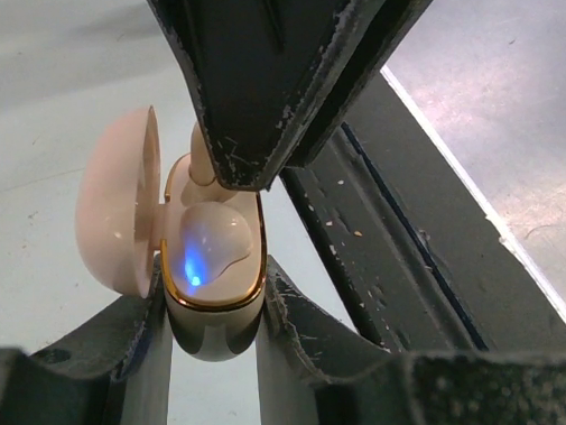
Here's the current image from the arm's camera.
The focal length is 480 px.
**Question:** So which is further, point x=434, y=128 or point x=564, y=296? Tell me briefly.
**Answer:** Point x=434, y=128, it's more distant.

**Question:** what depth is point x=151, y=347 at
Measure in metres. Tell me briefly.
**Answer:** About 0.086 m from the camera.

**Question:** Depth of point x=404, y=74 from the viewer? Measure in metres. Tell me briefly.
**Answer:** It's about 0.446 m away.

